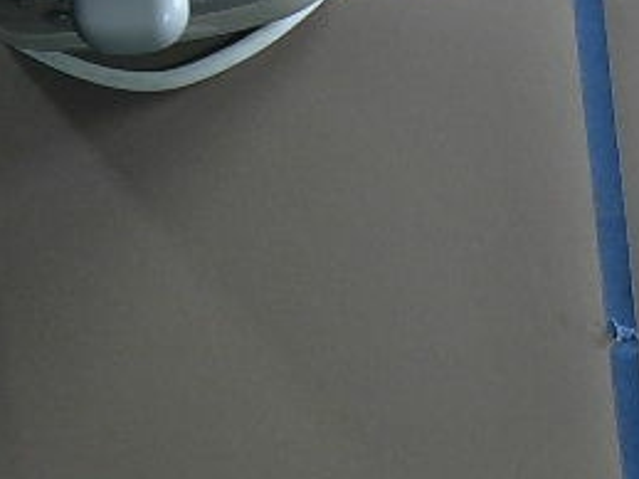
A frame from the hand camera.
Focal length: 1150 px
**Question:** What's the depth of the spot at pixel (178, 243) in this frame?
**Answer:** 40.4 cm

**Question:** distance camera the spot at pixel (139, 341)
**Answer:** 40.4 cm

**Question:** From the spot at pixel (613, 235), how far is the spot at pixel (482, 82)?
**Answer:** 6.8 cm

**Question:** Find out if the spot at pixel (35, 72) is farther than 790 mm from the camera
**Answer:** no

